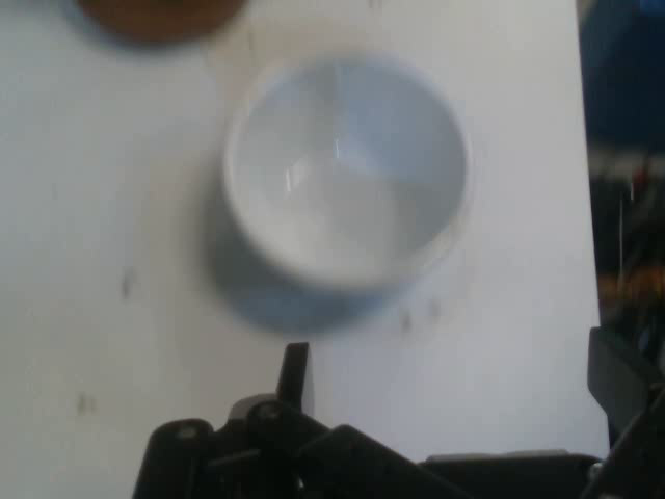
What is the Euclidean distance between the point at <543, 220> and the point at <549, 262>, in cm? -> 2.6 centimetres
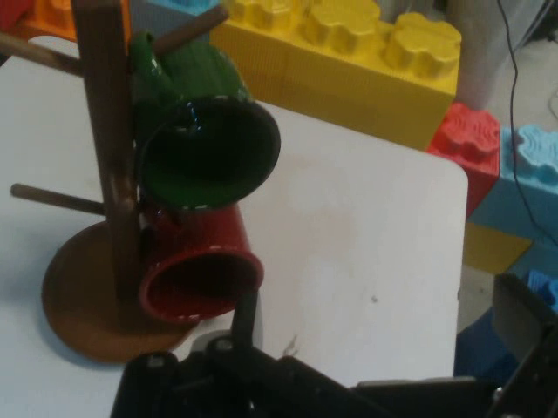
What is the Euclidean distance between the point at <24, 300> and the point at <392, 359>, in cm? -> 34.2 centimetres
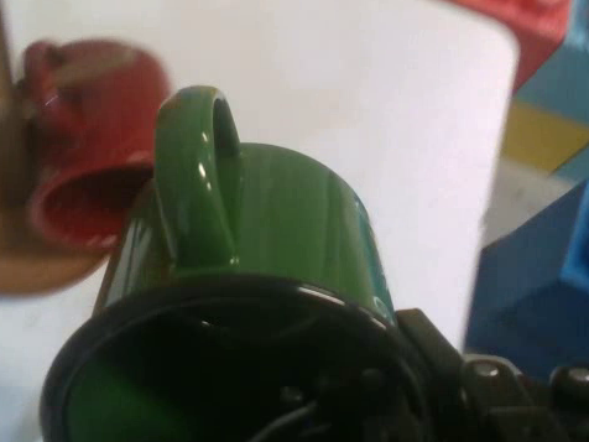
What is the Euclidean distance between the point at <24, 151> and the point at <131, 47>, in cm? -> 8.4 centimetres
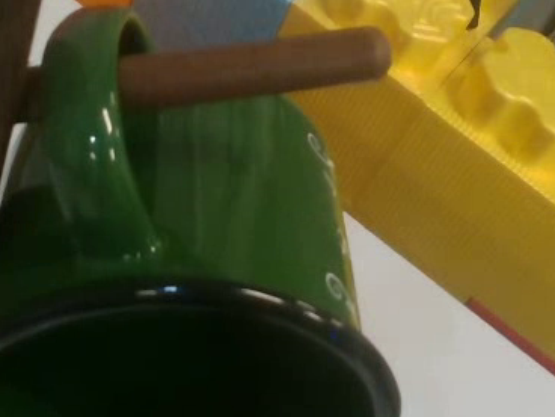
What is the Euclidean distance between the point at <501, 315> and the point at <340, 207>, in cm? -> 71.0 centimetres
